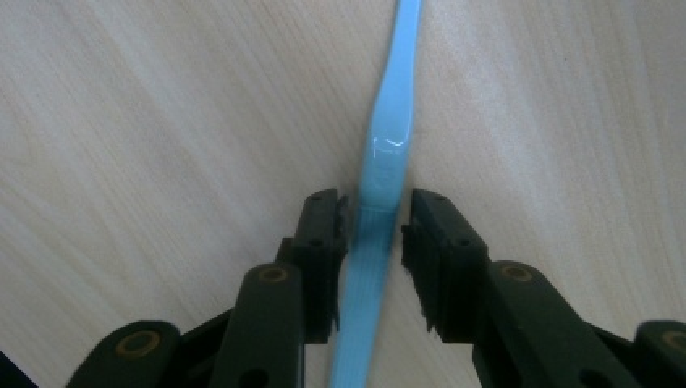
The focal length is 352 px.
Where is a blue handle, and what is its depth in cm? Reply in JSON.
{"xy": [392, 97], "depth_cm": 9.8}
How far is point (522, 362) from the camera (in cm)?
5.1
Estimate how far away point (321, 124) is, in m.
0.104
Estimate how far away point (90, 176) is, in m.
0.108
